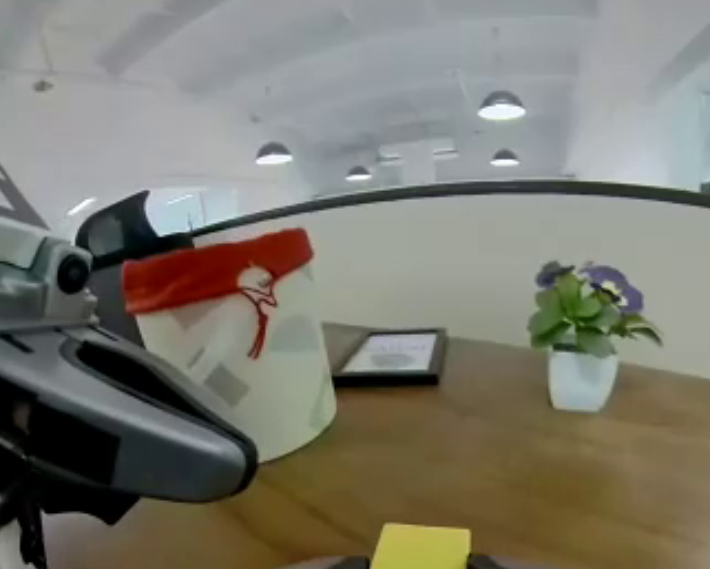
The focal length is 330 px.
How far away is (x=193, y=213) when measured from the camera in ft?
17.713

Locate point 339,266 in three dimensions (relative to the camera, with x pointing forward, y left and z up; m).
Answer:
(0.825, 0.037, 0.042)

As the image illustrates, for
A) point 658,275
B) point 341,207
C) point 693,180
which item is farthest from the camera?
point 693,180

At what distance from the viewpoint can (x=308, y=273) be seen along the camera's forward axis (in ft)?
1.086

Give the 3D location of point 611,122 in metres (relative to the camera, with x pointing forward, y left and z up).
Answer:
(3.090, -2.678, 2.002)

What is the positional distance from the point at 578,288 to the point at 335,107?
6212mm

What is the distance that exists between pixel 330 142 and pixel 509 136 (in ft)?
10.085

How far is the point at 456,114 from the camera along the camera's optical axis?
18.503 feet

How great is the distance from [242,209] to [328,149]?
1.853m

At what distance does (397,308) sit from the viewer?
77.4cm

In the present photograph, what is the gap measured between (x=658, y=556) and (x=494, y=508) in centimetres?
11.7

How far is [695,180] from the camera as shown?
2.191 m

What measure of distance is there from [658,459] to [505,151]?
20.181ft

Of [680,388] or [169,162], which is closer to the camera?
[680,388]

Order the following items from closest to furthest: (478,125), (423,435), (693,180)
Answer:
(423,435) < (693,180) < (478,125)

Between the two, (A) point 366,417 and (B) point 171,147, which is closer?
(A) point 366,417

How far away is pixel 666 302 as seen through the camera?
20.72 inches

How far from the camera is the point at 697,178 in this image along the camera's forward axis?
218.2cm

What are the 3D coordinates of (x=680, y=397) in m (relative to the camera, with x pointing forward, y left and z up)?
(0.261, -0.376, -0.106)

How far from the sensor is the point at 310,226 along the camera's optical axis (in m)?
0.847

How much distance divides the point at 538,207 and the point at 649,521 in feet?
2.042

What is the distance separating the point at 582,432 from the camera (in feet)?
0.798

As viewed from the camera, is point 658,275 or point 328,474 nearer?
point 328,474
